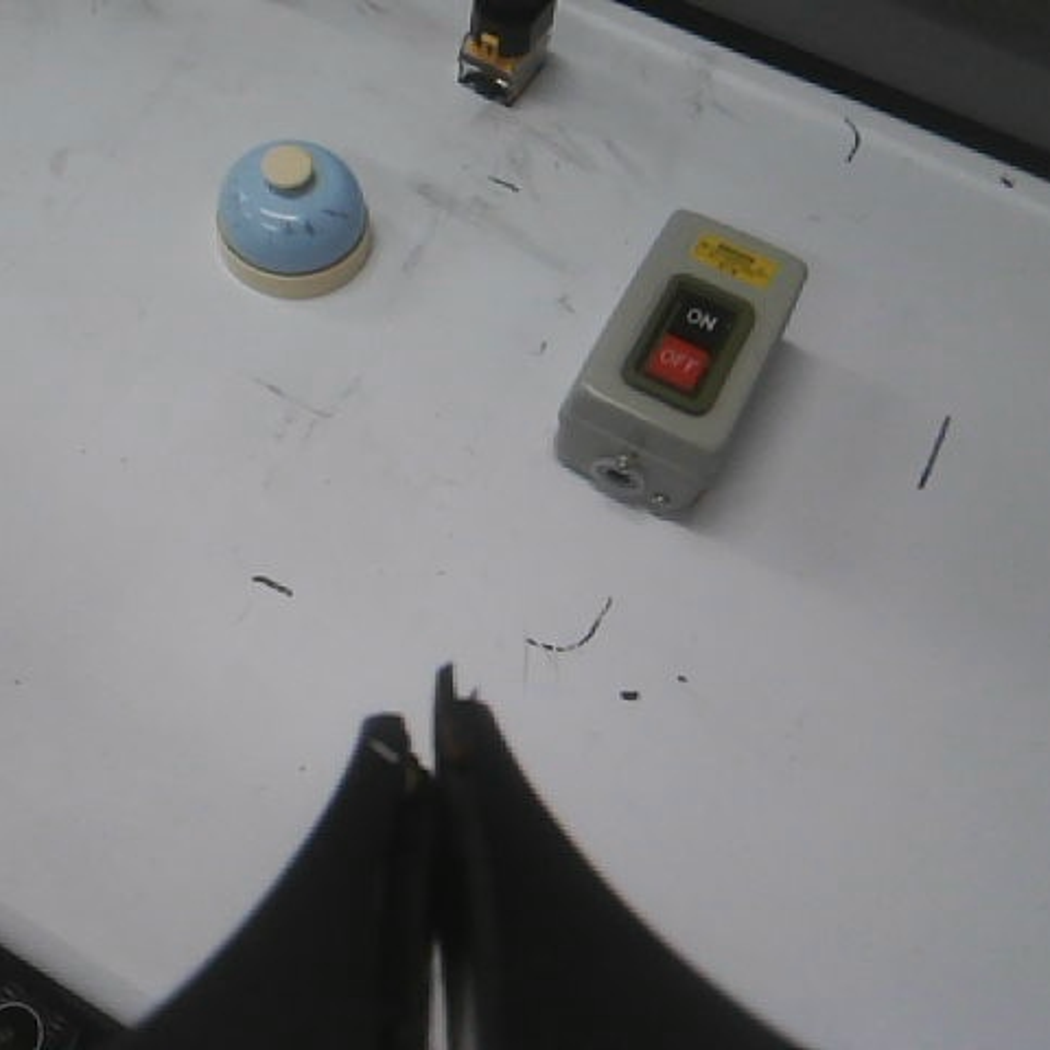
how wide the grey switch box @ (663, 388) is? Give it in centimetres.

Somewhere near 5.4 cm.

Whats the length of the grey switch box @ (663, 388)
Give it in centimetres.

Best guess, 10.7 cm.

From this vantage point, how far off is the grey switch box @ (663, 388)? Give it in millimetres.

Around 364 mm.

